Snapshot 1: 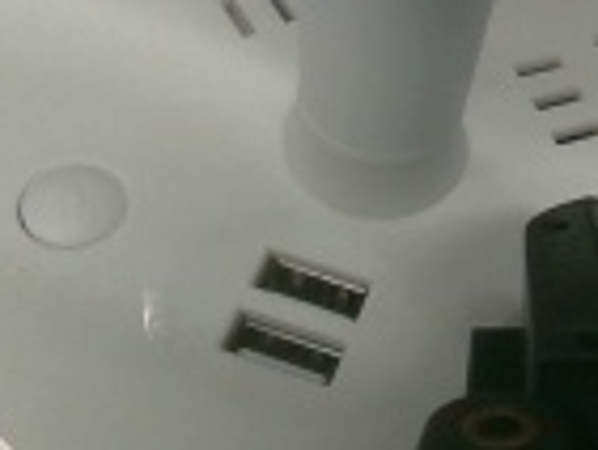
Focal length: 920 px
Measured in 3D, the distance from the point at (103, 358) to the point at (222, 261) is 17 mm.
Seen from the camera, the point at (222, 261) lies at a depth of 115 mm.
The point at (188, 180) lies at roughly 121 mm from the camera.
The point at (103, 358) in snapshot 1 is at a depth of 109 mm.
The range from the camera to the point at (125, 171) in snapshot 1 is 122 mm.
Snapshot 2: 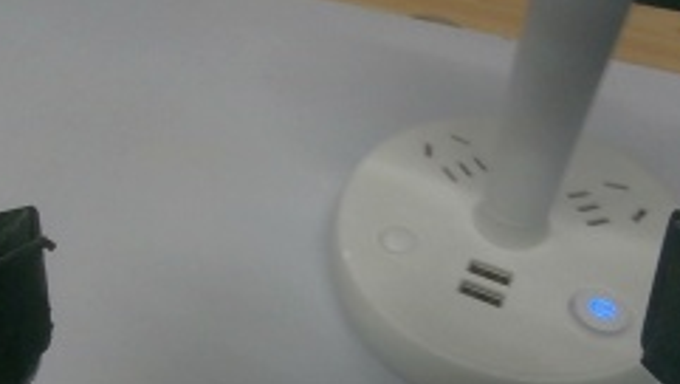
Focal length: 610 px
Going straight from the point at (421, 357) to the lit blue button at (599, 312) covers 53 mm.
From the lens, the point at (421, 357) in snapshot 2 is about 180 mm away.
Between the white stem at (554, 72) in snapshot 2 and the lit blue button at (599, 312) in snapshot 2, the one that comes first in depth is the white stem.
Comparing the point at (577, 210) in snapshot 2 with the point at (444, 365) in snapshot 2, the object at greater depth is the point at (577, 210) in snapshot 2.
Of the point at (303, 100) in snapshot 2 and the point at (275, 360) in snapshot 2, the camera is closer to the point at (275, 360) in snapshot 2.
